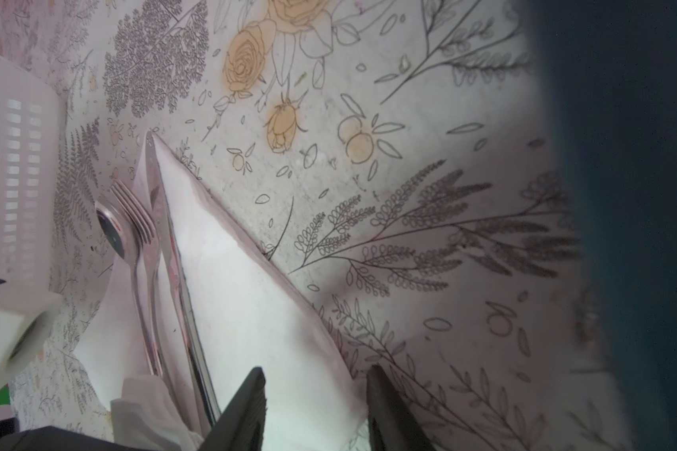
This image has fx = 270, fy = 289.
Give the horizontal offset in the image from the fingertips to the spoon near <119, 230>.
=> 13.0 centimetres left.
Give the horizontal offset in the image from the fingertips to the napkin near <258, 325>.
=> 2.6 centimetres left.
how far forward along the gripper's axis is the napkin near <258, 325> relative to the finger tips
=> 3.3 centimetres.
